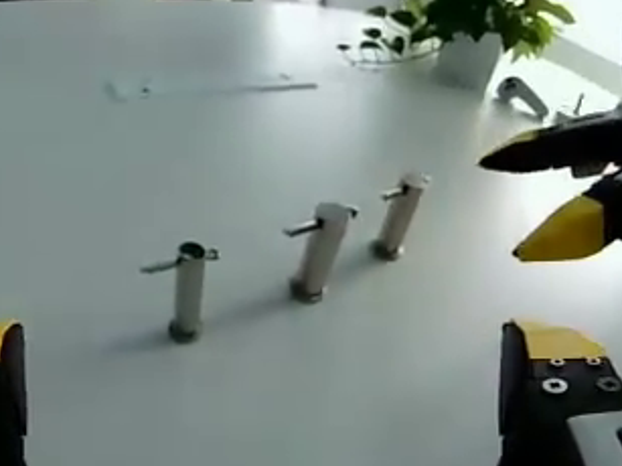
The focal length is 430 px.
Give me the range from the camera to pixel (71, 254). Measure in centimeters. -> 24.7
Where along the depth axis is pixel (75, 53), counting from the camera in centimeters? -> 50.9
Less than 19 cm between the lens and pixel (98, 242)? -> No
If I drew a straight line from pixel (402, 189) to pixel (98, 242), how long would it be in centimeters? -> 21.3
